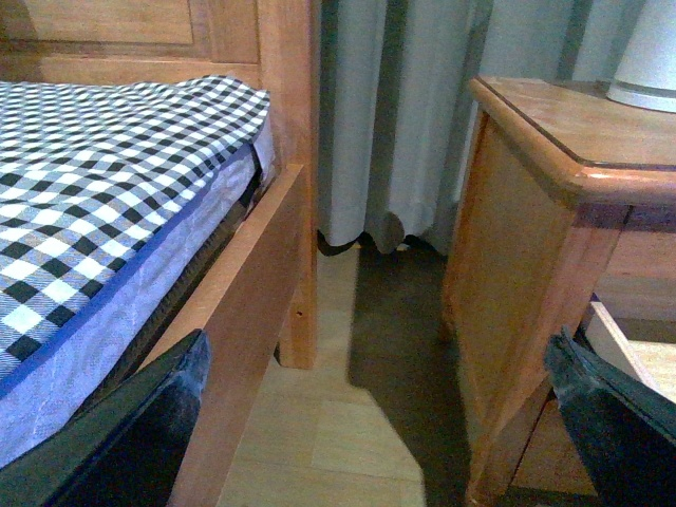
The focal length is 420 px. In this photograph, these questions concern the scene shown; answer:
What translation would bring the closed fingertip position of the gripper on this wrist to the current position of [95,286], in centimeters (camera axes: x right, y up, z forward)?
(-12.6, 0.8, 10.1)

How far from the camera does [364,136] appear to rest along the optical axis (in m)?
0.92

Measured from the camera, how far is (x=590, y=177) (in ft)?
0.97

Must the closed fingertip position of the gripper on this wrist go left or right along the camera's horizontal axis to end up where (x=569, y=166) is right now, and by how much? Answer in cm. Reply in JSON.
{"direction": "right", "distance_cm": 16.4}

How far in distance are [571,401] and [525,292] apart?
34.3 cm

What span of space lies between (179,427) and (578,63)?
0.92 meters

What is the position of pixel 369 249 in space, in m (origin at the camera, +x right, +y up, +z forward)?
(0.086, 0.027, 1.158)

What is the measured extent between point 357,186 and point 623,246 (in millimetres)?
697

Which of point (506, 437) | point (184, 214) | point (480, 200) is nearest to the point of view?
point (184, 214)

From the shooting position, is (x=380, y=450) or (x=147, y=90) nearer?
(x=147, y=90)

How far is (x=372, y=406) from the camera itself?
69.3 cm

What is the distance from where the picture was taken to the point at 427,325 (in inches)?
34.45

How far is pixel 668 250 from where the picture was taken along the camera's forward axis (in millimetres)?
326

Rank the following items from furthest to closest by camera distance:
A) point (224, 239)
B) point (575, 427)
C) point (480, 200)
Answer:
point (480, 200) → point (224, 239) → point (575, 427)

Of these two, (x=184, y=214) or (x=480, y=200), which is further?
(x=480, y=200)

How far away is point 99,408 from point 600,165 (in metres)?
0.34

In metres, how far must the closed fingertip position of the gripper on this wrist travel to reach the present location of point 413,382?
0.68

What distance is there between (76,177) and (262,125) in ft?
0.70

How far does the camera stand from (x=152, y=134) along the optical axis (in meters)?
0.33

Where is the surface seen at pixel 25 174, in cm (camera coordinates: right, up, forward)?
(-19.1, 5.2, 25.5)

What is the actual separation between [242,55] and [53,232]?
14.96 inches

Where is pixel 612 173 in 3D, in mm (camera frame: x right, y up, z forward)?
(193, 60, 293)

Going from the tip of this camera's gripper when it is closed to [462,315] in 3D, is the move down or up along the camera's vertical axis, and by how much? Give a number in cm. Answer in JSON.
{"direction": "down", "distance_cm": 6.2}

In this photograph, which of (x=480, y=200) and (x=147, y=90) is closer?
(x=147, y=90)

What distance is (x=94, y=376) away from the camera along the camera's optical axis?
208 millimetres

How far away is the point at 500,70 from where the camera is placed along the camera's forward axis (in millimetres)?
800

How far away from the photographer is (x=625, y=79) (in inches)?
19.30
